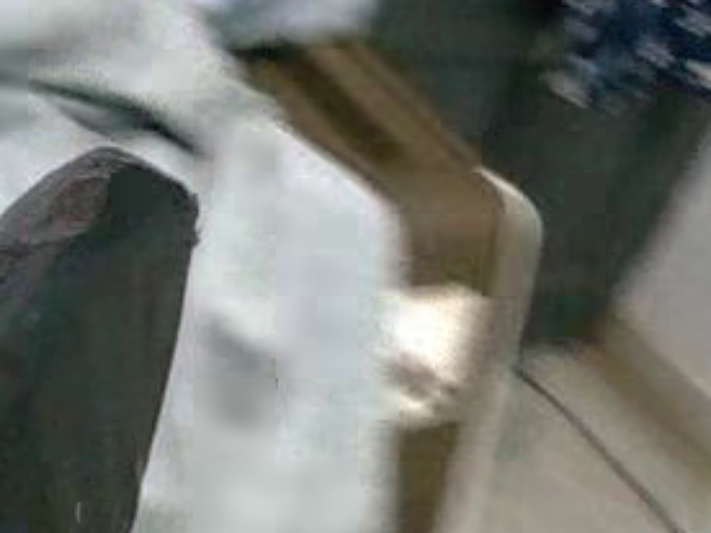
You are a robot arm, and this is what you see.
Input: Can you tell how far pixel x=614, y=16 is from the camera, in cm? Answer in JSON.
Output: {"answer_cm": 93.8}
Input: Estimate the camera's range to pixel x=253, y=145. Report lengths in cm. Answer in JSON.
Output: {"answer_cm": 31.1}
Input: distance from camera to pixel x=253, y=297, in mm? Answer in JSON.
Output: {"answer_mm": 298}
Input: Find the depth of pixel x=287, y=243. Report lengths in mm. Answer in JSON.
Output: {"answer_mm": 314}
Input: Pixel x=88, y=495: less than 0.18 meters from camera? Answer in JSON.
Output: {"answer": true}
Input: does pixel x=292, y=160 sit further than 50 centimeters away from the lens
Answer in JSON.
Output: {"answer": false}
